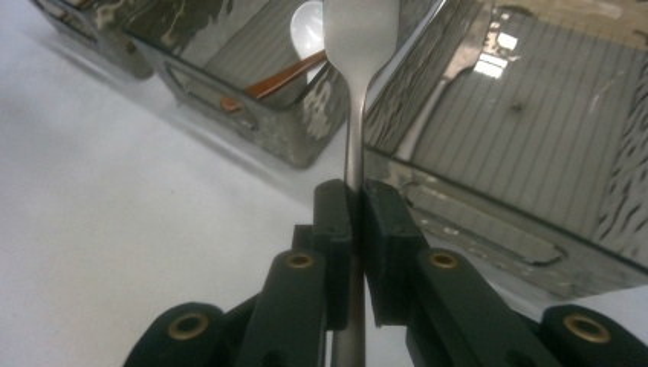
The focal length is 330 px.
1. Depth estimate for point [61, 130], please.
Approx. 0.299 metres.
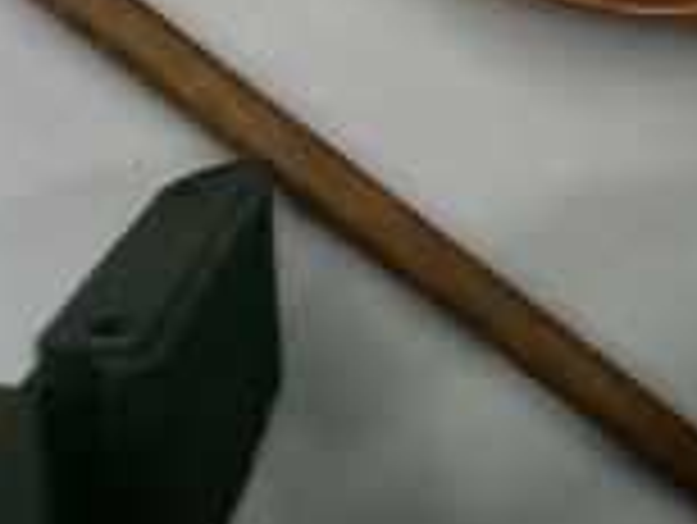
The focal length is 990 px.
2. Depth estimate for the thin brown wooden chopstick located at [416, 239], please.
Approx. 0.103 metres.
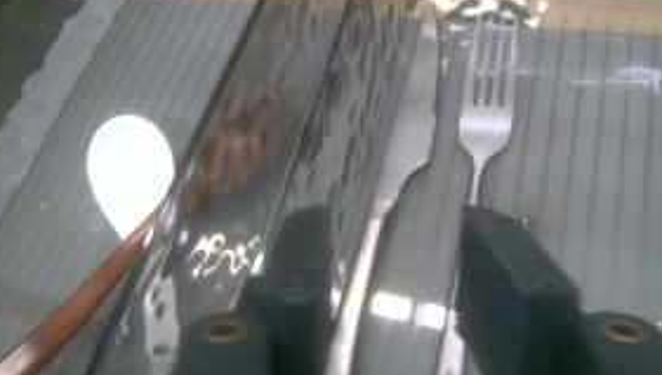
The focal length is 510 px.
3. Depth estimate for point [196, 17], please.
Approx. 0.308 metres.
